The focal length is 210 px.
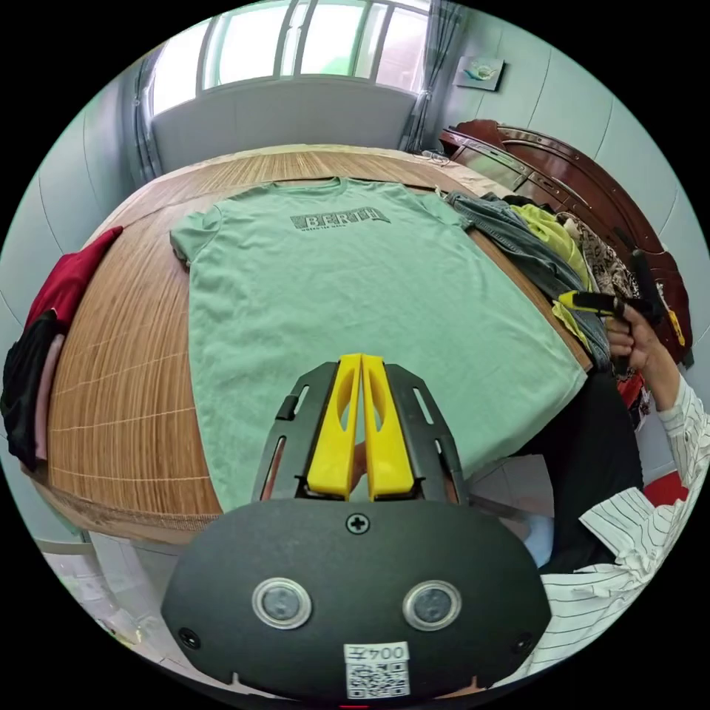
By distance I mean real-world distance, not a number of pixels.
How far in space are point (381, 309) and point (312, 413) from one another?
223 millimetres

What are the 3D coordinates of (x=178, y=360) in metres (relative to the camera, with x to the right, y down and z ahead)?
(-0.225, -0.001, 0.204)

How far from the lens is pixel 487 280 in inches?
14.57

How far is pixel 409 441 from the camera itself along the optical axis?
7.4 cm

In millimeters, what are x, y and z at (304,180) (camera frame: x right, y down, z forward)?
(-176, -596, 522)

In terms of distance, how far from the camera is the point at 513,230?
42.6 centimetres

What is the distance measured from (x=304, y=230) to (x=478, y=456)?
473 millimetres

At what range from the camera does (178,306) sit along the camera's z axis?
0.794 ft

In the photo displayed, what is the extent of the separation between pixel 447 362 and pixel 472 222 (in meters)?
0.556

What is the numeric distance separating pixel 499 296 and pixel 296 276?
383mm

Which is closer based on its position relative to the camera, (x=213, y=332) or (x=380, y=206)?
(x=213, y=332)

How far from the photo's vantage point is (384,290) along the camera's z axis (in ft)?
0.986

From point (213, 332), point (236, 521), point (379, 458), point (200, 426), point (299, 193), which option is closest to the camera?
point (236, 521)

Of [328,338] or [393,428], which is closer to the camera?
[393,428]

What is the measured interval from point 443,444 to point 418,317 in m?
0.236

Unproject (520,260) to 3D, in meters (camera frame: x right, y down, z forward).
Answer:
(0.453, -0.280, 0.434)

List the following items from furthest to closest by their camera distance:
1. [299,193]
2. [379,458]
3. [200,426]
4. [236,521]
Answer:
[299,193] > [200,426] > [379,458] > [236,521]

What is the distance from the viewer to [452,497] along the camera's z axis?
5.7 cm

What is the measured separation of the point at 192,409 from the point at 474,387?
33.5 cm

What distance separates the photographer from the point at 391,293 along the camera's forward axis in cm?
29.9

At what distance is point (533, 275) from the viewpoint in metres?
0.418

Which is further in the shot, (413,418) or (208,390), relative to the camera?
(208,390)

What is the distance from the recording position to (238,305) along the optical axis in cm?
25.2
